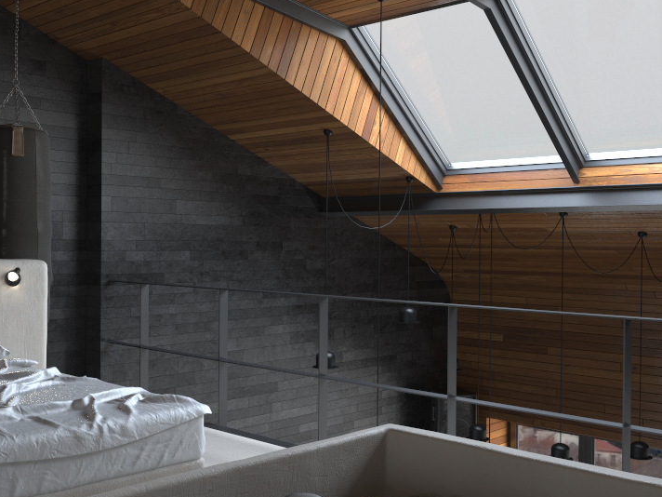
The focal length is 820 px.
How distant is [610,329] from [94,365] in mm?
5087

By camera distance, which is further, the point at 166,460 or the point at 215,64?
the point at 215,64

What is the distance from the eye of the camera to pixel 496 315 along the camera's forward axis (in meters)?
9.33

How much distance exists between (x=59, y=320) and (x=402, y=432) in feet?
14.0

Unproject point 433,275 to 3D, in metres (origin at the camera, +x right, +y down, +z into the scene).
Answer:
(1.19, 0.32, 9.50)

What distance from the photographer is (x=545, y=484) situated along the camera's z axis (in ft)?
7.97

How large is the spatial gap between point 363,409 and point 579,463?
633cm

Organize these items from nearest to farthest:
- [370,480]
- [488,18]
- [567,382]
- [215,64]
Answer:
[370,480] < [488,18] < [215,64] < [567,382]

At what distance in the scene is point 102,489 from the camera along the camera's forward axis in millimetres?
2700

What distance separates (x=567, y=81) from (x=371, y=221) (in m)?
3.05

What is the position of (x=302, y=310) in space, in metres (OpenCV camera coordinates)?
(-0.27, 0.60, 7.98)

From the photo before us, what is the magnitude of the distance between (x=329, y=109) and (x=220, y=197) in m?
1.51

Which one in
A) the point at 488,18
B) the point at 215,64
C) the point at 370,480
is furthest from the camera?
the point at 215,64

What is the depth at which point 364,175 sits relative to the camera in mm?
7286

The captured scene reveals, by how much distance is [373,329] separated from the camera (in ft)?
28.7

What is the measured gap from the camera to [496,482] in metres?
2.55

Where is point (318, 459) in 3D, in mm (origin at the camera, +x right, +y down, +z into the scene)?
(-39, 665, 2604)

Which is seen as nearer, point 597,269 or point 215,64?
point 215,64

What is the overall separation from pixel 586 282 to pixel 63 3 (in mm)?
5533

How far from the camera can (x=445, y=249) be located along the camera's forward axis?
873 cm

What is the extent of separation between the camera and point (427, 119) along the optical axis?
6.91 m

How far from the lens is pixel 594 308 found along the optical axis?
850 centimetres

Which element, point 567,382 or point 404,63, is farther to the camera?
point 567,382
